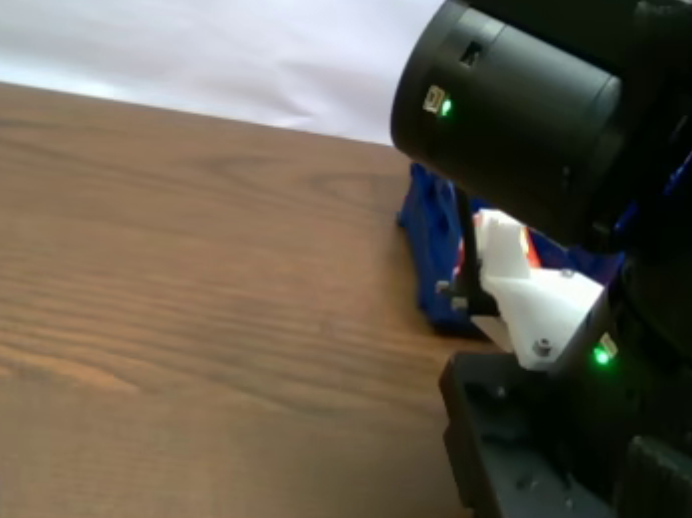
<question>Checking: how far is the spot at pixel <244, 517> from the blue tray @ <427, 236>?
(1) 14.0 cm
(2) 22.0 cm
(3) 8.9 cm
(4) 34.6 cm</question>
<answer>(2)</answer>
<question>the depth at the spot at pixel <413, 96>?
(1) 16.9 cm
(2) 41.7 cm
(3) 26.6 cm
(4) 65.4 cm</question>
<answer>(1)</answer>
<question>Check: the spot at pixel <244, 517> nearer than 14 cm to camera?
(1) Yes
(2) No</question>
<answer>(2)</answer>
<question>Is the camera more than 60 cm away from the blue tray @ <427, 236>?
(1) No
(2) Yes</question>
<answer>(1)</answer>
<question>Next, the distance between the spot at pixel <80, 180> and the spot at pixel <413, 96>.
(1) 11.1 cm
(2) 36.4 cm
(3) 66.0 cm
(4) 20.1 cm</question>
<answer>(2)</answer>
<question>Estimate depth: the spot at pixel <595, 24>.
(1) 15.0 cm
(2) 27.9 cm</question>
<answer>(1)</answer>
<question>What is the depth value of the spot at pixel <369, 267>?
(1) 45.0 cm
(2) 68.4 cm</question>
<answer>(1)</answer>
